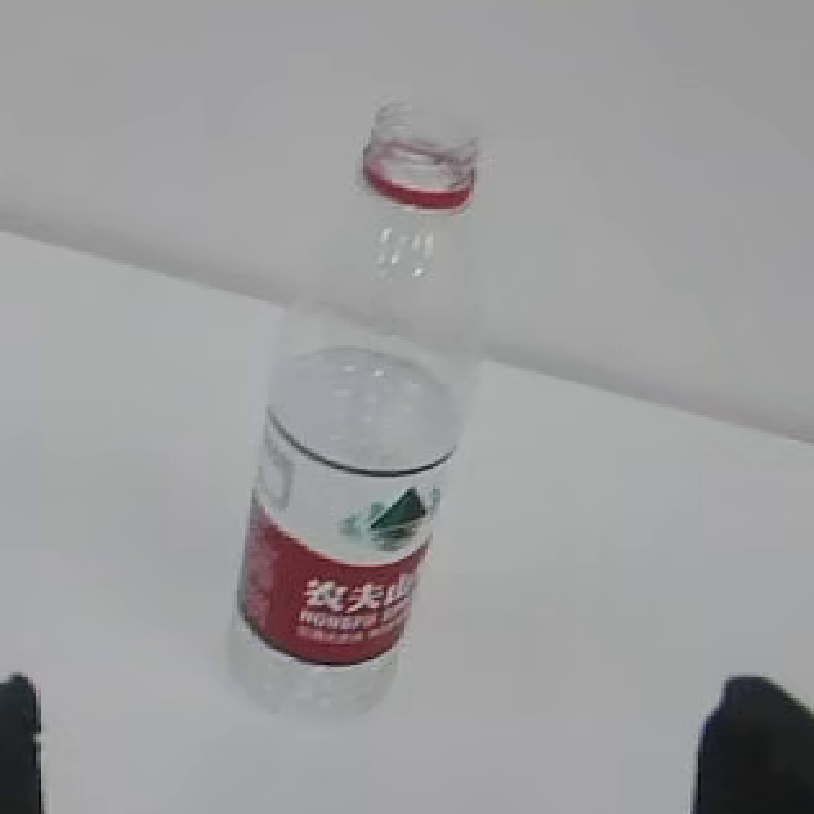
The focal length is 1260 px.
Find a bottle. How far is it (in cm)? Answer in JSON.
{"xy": [379, 346], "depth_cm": 36.2}
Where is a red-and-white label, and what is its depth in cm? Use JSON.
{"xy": [338, 534], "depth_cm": 39.2}
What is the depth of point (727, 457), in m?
0.633
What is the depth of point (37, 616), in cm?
47.1
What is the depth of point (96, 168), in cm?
65.7
